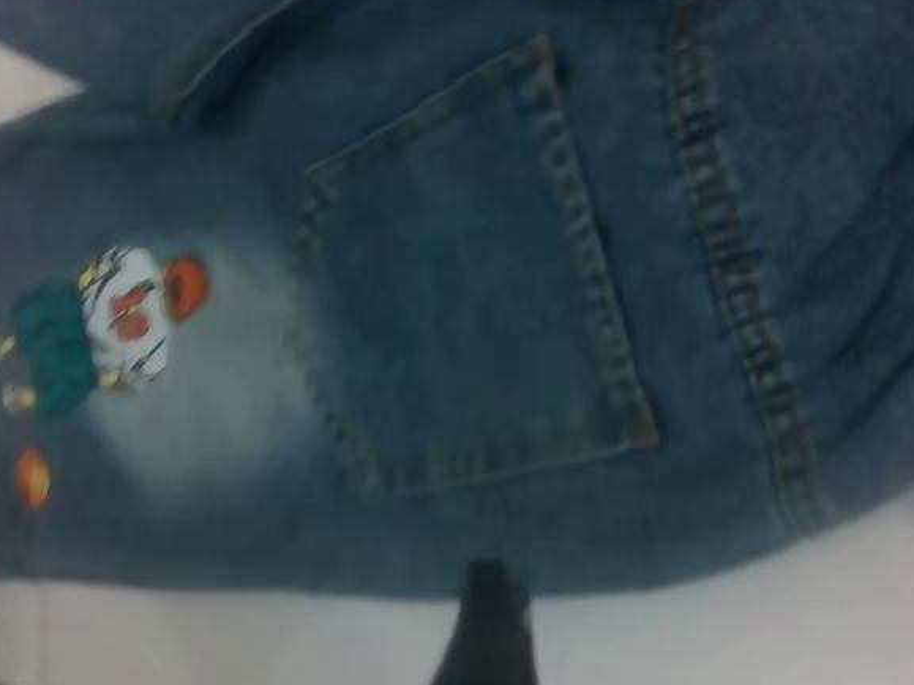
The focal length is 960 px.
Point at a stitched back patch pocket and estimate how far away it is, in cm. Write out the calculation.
Position in the image: (466, 352)
Endpoints: (401, 118), (501, 477)
Size in the image = √((501 - 401)² + (477 - 118)²) = 373 px
Physical size ≈ 12.2 cm
Distance from the camera = focal length · physical size / size in the image = 960 · 12.2 / 373 = 31.4 cm
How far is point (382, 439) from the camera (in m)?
0.334
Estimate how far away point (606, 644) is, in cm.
28.8
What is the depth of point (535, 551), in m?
0.297
